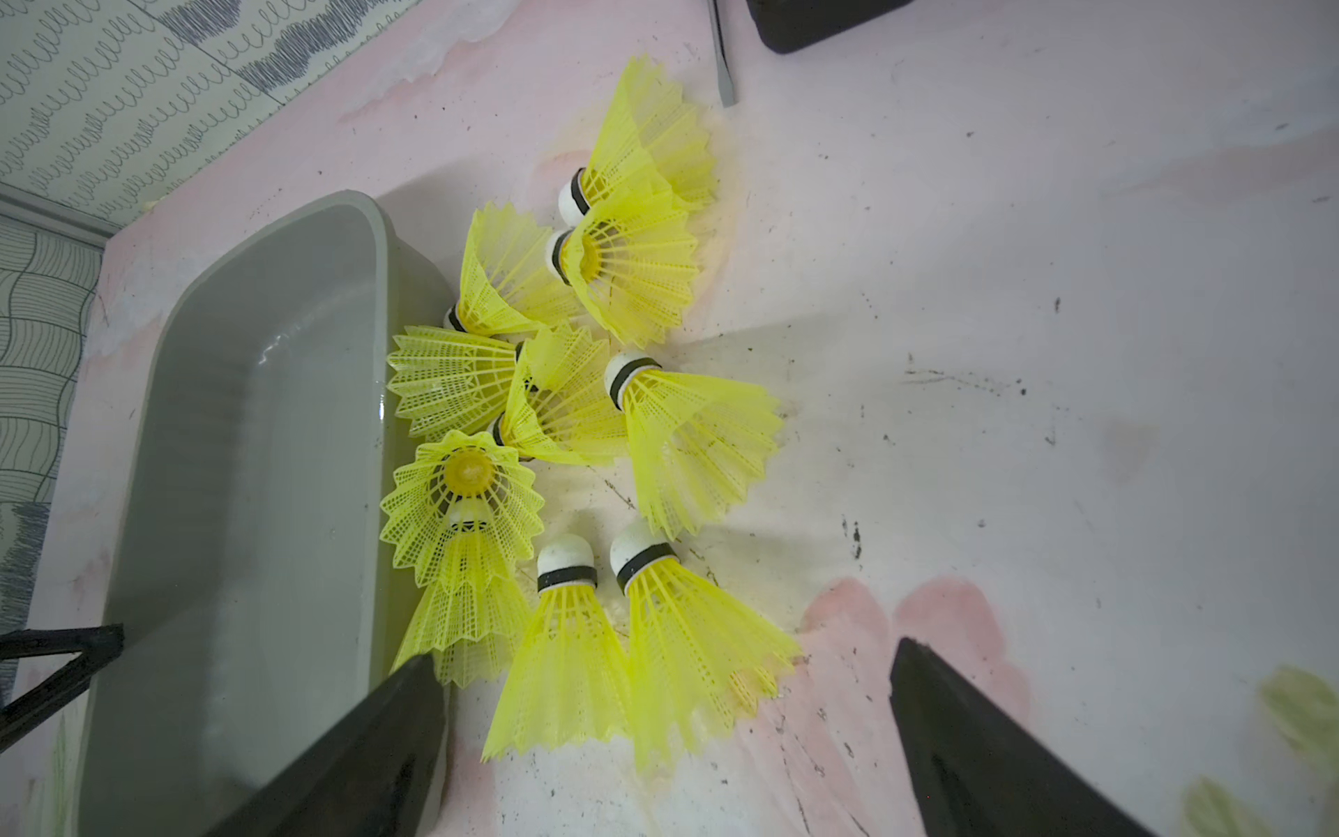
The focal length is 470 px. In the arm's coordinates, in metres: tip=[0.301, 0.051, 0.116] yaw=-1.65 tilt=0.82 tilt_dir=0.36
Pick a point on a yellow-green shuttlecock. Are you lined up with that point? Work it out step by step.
Yellow-green shuttlecock: at (453, 370)
Going straight down, the gripper lands at: (766, 617)
Error right in the picture ≈ -0.137 m
Error up in the picture ≈ 0.098 m
Picture right, in the arm's axes = (cos(yaw), sin(yaw)) = (cos(-1.65), sin(-1.65)) = (-0.079, -0.997)
Picture up, in the arm's axes = (-sin(yaw), cos(yaw)) = (0.997, -0.079)
Move = error right · picture right + error up · picture up = -0.137 · (-0.079, -0.997) + 0.098 · (0.997, -0.079) = (0.109, 0.129) m
Goal = tip + move = (0.301, 0.051) + (0.109, 0.129) = (0.410, 0.180) m
Length of the move = √(0.109² + 0.129²) = 0.169 m
Lined up (within 0.02 m)? 0.169 ≥ 0.02, so no
